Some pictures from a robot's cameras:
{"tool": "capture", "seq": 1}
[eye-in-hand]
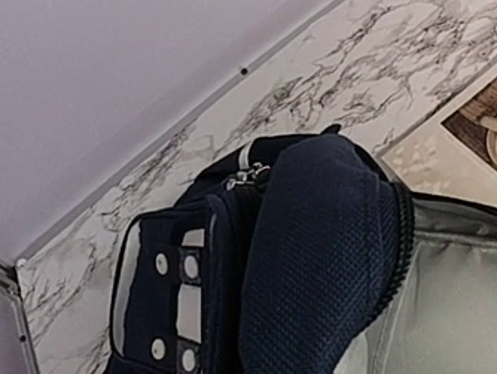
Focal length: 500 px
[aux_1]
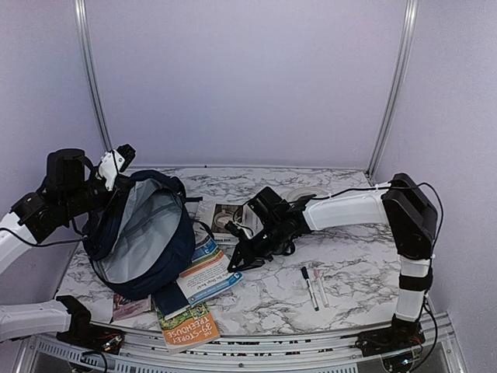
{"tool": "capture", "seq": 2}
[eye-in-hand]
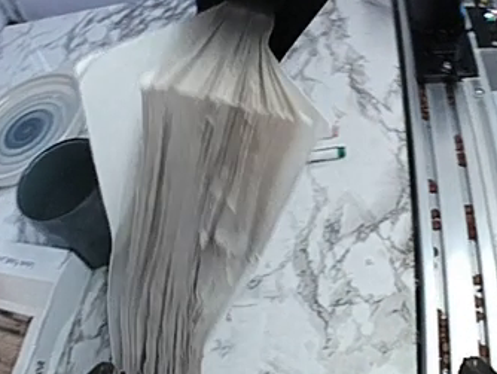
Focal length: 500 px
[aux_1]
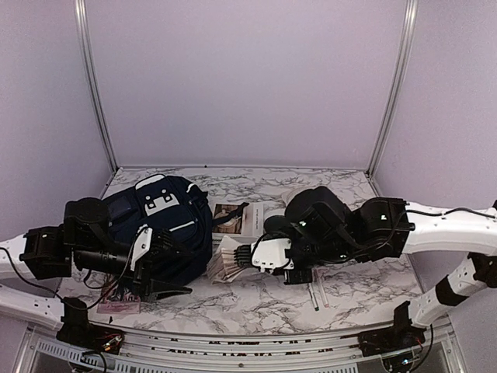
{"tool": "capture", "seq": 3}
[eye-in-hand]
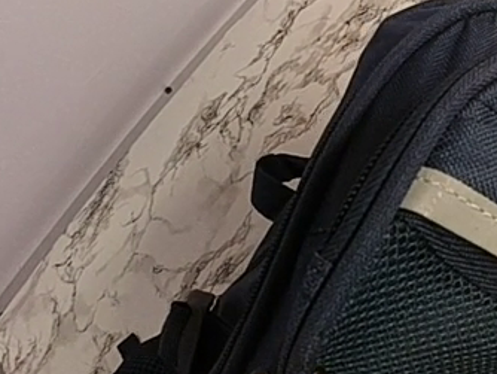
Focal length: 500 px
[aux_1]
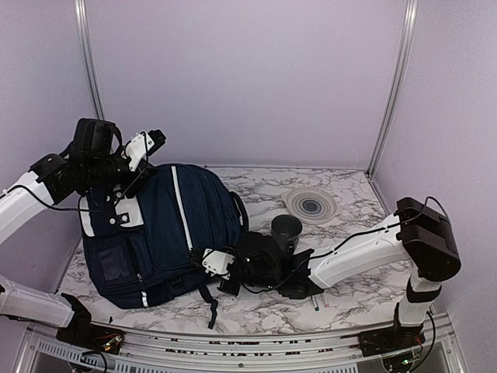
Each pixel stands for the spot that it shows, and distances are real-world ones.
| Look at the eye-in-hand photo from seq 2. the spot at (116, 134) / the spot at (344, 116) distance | 36.3cm |
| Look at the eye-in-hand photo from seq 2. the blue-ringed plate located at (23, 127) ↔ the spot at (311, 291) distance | 43.1cm |
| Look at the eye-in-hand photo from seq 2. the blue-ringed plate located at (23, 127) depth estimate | 60.3cm |
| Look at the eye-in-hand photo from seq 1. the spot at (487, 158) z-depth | 36.5cm |
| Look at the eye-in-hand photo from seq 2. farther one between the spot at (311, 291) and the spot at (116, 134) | the spot at (311, 291) |
